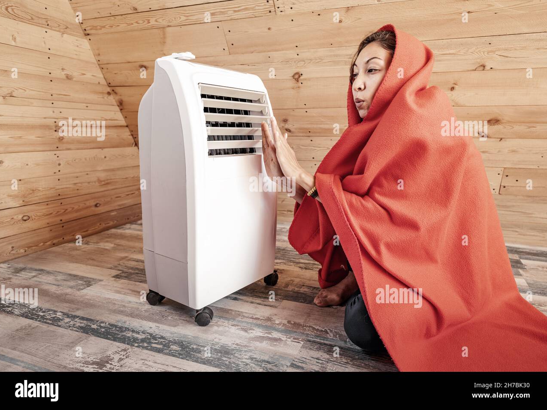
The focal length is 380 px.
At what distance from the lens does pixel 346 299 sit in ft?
4.92

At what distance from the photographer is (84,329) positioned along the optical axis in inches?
50.9

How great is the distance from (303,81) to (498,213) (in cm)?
140

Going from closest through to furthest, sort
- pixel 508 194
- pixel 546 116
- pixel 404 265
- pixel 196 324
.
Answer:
pixel 404 265, pixel 196 324, pixel 546 116, pixel 508 194

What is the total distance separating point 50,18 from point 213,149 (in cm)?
154

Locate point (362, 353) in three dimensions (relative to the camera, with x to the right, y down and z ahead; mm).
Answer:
(280, 466, 1183)

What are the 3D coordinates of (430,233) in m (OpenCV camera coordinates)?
(0.45, 0.08, 1.07)

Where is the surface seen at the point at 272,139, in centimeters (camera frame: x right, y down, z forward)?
(0, -23, 133)

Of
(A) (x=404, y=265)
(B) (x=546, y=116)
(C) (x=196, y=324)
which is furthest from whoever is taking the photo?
(B) (x=546, y=116)

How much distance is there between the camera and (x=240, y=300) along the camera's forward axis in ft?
5.01

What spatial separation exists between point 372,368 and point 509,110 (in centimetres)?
147

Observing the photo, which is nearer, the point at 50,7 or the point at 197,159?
the point at 197,159

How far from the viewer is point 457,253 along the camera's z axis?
1113 mm

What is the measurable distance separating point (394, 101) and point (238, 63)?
1.23 meters

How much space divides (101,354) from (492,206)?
1302 millimetres

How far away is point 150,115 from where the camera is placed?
51.5 inches

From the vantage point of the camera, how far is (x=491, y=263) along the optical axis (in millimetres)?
1187

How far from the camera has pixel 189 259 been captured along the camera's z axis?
49.8 inches

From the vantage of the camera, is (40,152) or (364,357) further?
(40,152)

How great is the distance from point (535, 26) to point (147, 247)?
178 cm

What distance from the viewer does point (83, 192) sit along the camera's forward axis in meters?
2.38

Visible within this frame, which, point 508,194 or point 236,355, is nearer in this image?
point 236,355

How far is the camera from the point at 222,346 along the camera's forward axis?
1.21 m
